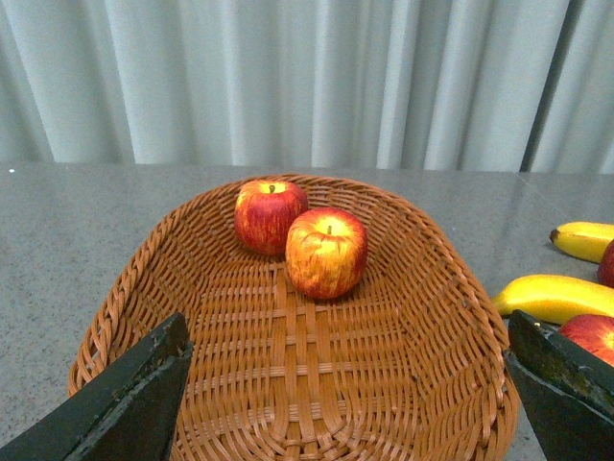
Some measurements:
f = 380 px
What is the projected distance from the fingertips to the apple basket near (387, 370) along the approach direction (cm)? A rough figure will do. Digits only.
10
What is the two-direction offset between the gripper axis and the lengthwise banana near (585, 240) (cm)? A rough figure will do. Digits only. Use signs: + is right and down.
+28, +13
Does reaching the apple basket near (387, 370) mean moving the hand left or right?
right
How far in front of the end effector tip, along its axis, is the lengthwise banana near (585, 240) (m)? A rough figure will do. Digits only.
0.26
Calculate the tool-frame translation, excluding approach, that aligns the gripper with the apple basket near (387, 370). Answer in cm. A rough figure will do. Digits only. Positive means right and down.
+5, +14
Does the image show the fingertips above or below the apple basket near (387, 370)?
above
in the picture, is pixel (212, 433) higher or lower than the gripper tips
lower
